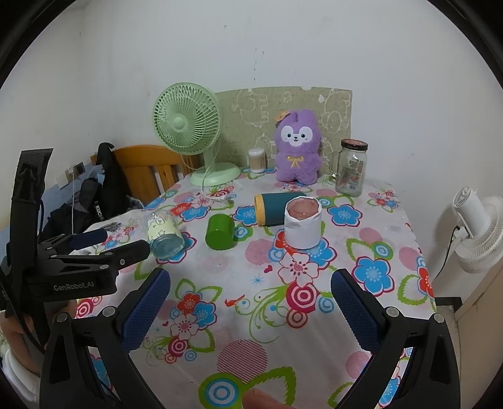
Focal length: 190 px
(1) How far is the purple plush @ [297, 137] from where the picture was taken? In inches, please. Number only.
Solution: 19.9
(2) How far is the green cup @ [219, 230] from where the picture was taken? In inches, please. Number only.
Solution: 12.9
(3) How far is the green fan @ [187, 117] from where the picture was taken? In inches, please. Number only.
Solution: 17.4
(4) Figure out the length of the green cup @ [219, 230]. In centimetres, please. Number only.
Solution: 6.7
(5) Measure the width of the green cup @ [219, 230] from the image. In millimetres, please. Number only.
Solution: 48
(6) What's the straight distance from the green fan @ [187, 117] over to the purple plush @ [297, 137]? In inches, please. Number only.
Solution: 12.1
